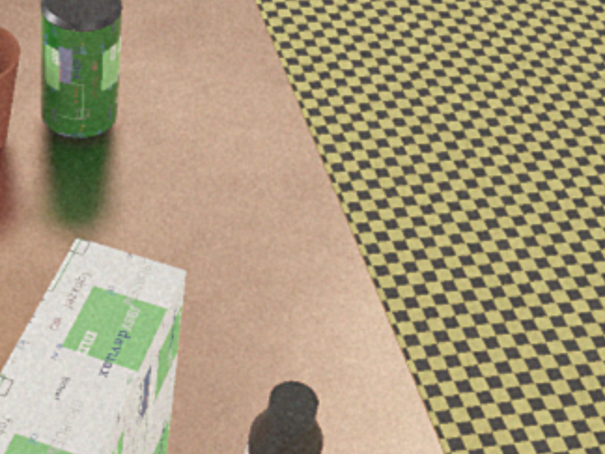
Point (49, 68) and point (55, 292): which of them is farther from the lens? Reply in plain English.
Between point (49, 68) and point (55, 292), the more distant from the lens is point (49, 68).
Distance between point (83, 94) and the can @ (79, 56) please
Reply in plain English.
The Euclidean distance from point (83, 94) to the can @ (79, 56) measures 3.9 cm.
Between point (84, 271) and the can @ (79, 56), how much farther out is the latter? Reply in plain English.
The can @ (79, 56) sits deeper in the scene than point (84, 271), by 40.6 cm.
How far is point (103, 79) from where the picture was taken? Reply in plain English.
Point (103, 79) has a depth from the camera of 111.2 cm.
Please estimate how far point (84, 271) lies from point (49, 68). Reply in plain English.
From point (84, 271) to point (49, 68) it is 46.2 cm.
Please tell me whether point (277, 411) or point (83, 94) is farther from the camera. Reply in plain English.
Of point (277, 411) and point (83, 94), the one farther from the camera is point (83, 94).
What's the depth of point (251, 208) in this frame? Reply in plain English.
The z-distance from the camera to point (251, 208) is 112.2 cm.
